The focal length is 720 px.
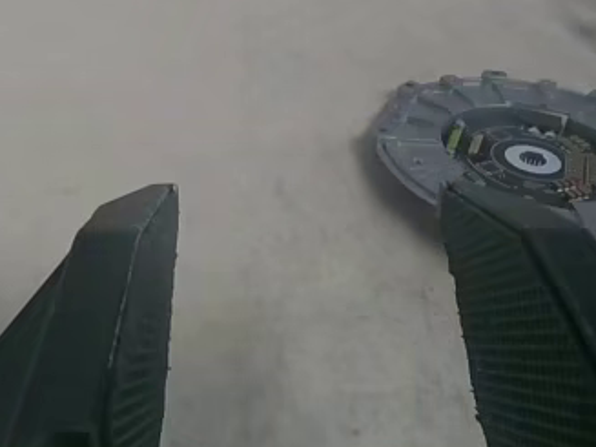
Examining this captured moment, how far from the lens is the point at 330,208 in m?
0.178

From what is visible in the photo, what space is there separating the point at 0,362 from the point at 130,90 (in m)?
0.130

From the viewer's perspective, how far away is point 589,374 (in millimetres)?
67

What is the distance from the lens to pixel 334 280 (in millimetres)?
163

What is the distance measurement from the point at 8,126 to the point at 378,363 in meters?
0.100

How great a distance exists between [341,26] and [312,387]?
13.4 centimetres

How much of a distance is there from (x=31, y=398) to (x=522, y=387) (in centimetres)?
5.0

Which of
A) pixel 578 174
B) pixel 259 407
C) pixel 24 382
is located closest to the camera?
pixel 24 382

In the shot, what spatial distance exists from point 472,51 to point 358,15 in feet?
0.134

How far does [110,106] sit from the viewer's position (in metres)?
0.180

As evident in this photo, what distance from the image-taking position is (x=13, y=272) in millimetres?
139

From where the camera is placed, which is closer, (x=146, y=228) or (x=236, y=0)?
(x=146, y=228)

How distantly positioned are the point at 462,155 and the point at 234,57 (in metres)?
0.071

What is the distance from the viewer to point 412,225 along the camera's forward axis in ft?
0.598

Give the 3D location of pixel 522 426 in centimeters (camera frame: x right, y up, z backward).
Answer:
(2.3, -2.1, -8.1)

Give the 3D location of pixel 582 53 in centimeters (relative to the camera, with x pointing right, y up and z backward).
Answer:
(10.3, 6.2, -26.6)

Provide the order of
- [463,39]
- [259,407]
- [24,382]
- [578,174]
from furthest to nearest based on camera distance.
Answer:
[463,39] → [578,174] → [259,407] → [24,382]

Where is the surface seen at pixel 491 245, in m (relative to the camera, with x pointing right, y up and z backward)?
(0.023, -0.002, -0.088)

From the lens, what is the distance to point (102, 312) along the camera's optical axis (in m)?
0.070

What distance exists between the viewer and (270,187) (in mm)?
177

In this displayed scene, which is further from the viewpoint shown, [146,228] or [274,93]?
[274,93]

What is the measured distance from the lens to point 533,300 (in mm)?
77

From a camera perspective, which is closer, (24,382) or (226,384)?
(24,382)
